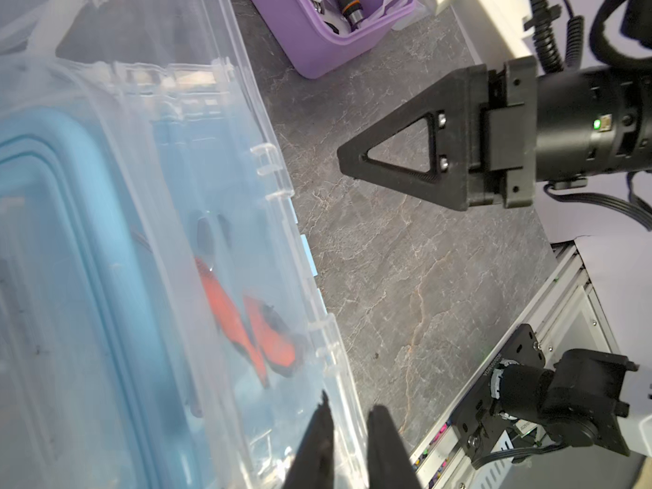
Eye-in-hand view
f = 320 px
- Say how the jaws should travel, in their own frame, to arrive at the purple toolbox at column 294, row 1.
Options: 4.3 cm left, 14.5 cm up, 28.8 cm forward | 4.3 cm left, 14.5 cm down, 28.8 cm forward | 4.3 cm right, 14.5 cm down, 28.8 cm forward | 4.3 cm right, 14.5 cm up, 28.8 cm forward
- 4.3 cm left, 14.5 cm up, 28.8 cm forward
